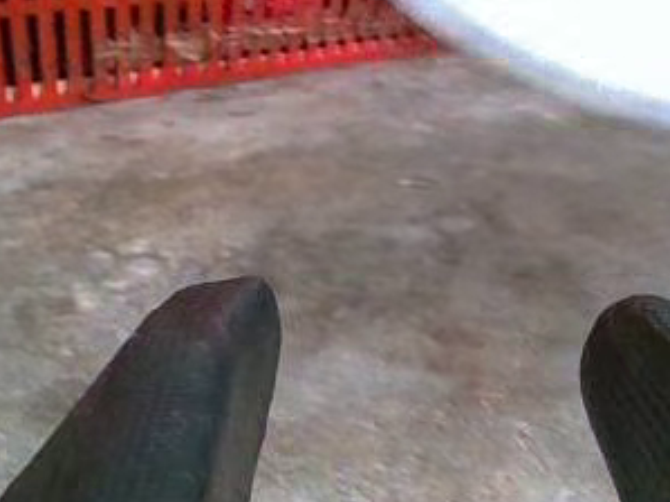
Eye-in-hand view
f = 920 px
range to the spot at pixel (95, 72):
0.340 meters.
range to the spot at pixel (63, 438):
0.072 meters.
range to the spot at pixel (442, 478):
0.155 meters.
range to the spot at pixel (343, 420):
0.170 meters.
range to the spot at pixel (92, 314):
0.206 meters.
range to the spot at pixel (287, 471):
0.158 meters.
